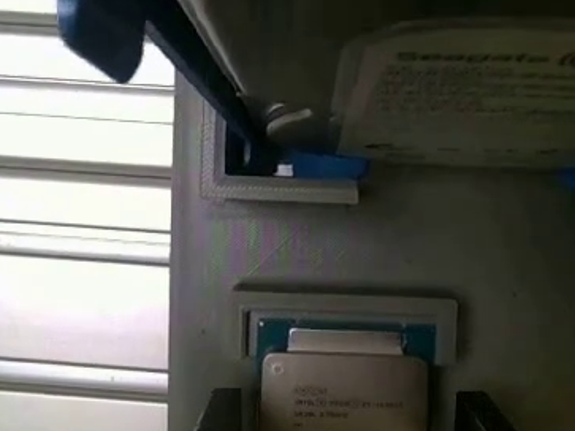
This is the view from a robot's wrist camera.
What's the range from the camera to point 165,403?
17.7 cm
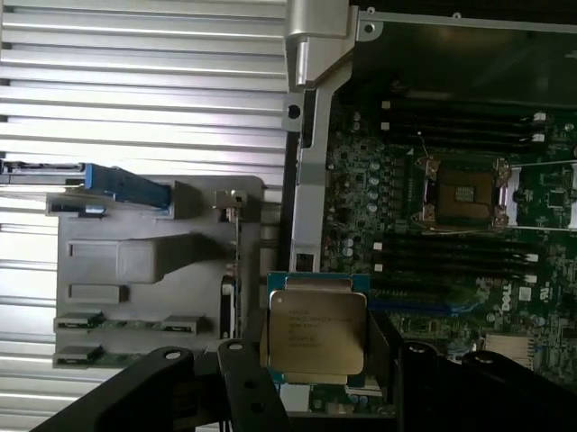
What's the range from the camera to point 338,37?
20.9 cm
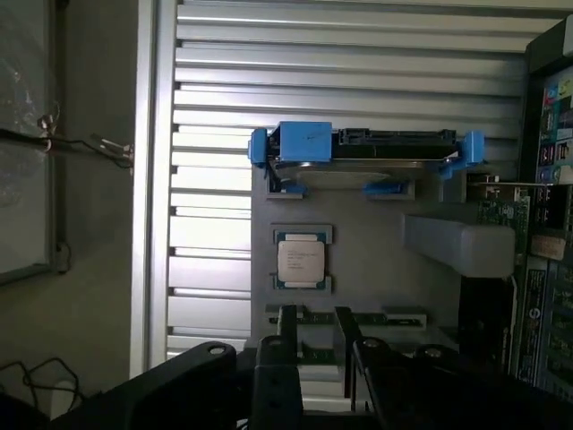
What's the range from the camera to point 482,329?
28.0 cm
